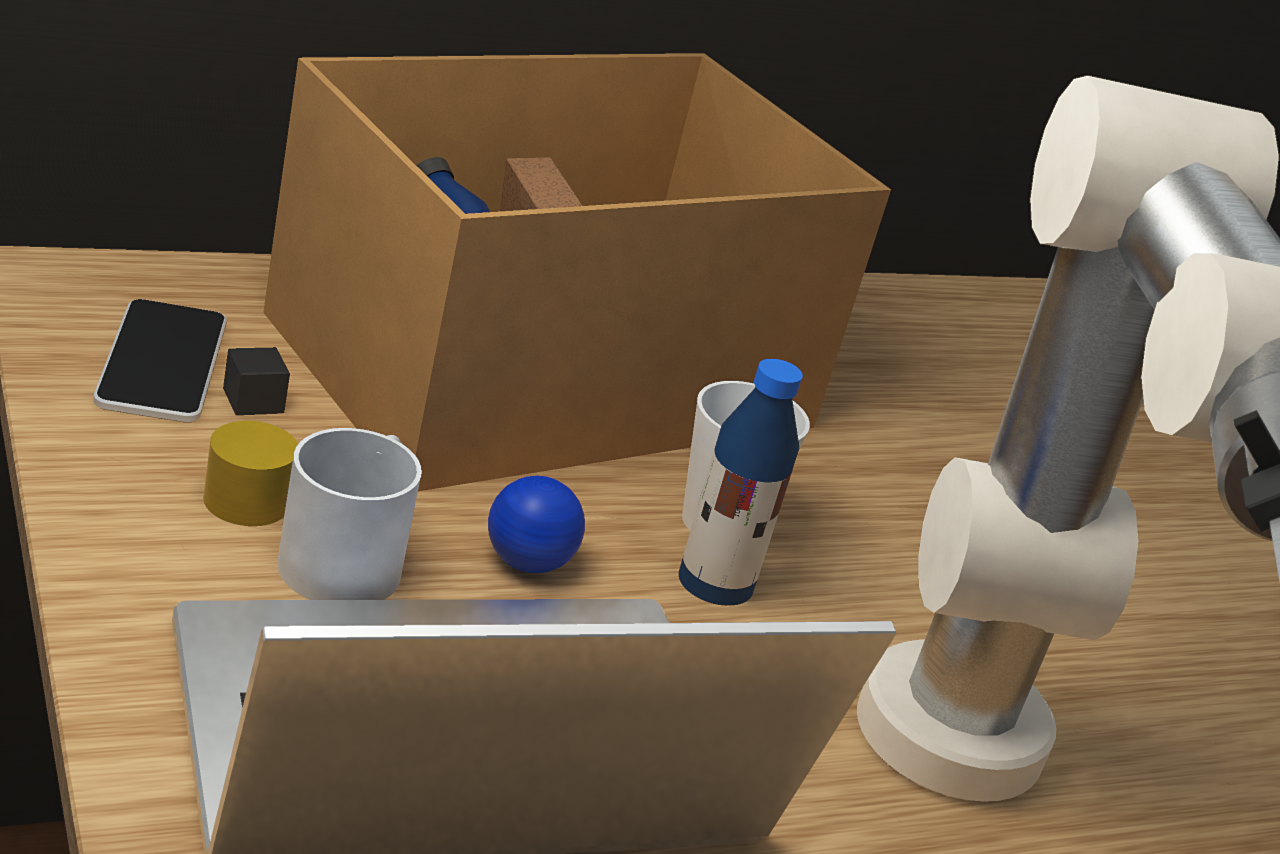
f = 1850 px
(1) How far from the camera would you say the cube at pixel (256, 381) is? Roughly is fine.
Solution: 1.3 metres.
(2) What distance separates the mug at pixel (343, 527) from the camera? Roughly is fine.
Solution: 1.2 metres.
(3) Is the bottle at pixel (744, 490) less than 0.6 metres out from the lens?
Solution: Nope.
(4) Check: the spot at (306, 285) nearer than 0.6 metres to camera?
Solution: Nope.
(5) Checking: how far is the ball at pixel (536, 524) from my camera right now? Roughly is fine.
Solution: 1.2 metres.
(6) Let me know the depth of the spot at (423, 234). Roughly is fine.
Solution: 1.3 metres.
(7) What's the camera depth reading for the spot at (733, 211)? Roughly is fine.
Solution: 1.3 metres.
